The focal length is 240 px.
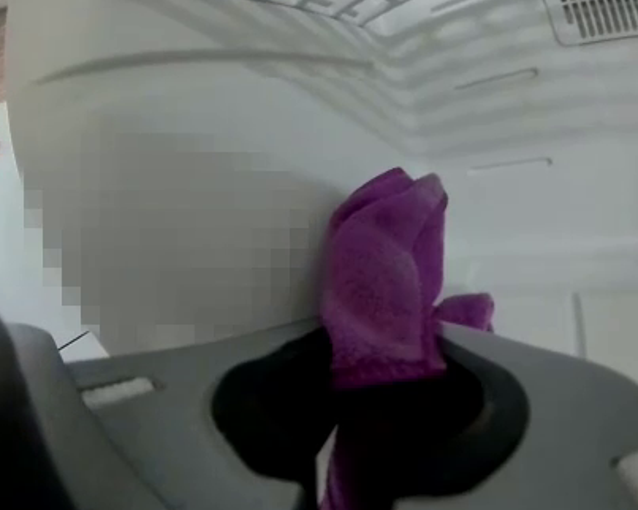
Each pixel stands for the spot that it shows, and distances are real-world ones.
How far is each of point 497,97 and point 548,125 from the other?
3.9 centimetres

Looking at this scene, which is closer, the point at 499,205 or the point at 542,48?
the point at 542,48

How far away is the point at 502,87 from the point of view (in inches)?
3.79

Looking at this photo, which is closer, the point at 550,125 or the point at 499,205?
the point at 550,125

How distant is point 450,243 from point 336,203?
0.399ft

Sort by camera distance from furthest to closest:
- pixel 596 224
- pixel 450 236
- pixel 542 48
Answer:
pixel 450 236
pixel 596 224
pixel 542 48

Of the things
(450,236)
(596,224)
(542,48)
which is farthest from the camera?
(450,236)

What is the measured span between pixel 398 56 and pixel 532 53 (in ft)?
0.309

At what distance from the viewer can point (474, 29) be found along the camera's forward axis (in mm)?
85

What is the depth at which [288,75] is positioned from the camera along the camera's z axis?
91 millimetres

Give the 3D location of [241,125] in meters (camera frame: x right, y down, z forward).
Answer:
(-0.032, -0.047, 0.083)

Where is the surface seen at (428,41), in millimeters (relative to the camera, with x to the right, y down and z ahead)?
(68, -142, 108)

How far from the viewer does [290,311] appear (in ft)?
0.362

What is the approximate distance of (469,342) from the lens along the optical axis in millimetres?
77

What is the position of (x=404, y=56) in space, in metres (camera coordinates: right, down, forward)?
(0.056, -0.140, 0.125)

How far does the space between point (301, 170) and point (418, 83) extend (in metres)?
0.115

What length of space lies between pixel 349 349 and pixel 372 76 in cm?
15.7

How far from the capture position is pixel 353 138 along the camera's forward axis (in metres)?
0.123

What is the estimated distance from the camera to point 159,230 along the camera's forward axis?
7.3 centimetres

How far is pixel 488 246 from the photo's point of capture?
0.527 feet

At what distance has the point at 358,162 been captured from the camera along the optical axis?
12.8 centimetres

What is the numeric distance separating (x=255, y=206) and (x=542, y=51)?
0.594 ft

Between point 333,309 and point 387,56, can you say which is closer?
point 333,309
